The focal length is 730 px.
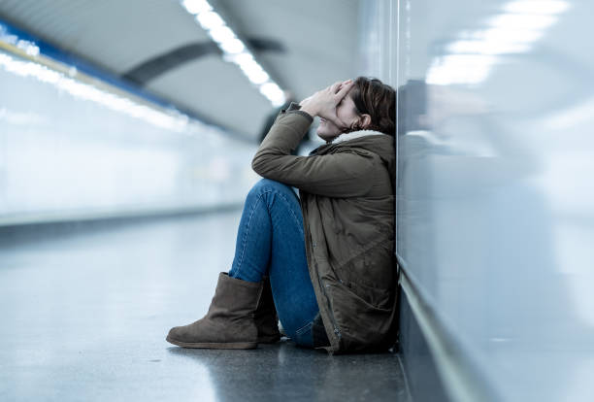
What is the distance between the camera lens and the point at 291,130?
3.43m

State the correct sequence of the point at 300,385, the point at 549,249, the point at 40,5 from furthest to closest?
the point at 40,5 > the point at 300,385 > the point at 549,249

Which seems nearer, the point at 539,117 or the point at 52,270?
the point at 539,117

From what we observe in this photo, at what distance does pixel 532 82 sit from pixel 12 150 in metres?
13.5

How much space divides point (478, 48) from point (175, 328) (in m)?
2.50

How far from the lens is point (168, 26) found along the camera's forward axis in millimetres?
17516

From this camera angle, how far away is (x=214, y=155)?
33.3 meters

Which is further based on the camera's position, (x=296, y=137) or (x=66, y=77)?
(x=66, y=77)

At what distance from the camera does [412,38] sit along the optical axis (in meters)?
2.66

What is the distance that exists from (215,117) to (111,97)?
505 inches

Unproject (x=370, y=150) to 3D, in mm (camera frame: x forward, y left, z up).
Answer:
(3297, -332, 231)

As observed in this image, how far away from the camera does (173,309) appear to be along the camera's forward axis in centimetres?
489

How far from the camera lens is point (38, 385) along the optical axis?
2773 mm

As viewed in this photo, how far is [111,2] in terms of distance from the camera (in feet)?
48.1

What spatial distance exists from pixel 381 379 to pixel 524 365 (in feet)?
6.18

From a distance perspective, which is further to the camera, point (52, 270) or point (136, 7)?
point (136, 7)

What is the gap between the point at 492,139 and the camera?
1199 mm

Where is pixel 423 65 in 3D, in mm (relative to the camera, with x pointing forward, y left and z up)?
(2270, -395, 422)

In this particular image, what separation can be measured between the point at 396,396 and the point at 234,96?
88.8 feet

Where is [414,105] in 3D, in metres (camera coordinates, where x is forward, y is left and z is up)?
(2.49, -0.40, 0.33)

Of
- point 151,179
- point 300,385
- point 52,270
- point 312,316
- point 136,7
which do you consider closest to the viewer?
point 300,385

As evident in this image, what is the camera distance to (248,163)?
45.7m

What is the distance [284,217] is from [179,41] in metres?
16.5
